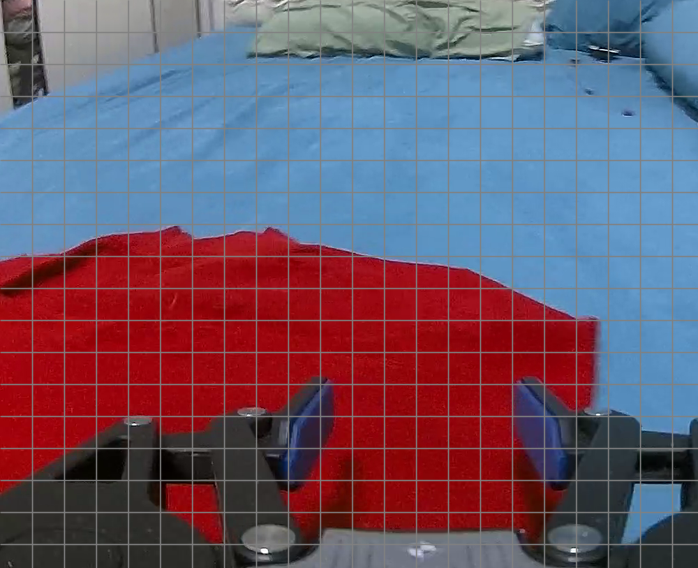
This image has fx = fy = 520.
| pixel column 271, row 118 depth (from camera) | 21.7in. |
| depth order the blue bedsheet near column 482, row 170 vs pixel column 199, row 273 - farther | The blue bedsheet near column 482, row 170. |
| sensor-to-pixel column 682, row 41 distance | 23.6in. |
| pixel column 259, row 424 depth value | 3.9in. |
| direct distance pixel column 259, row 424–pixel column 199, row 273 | 6.7in. |
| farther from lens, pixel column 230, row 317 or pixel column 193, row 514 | Pixel column 230, row 317. |
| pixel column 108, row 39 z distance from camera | 48.0in. |
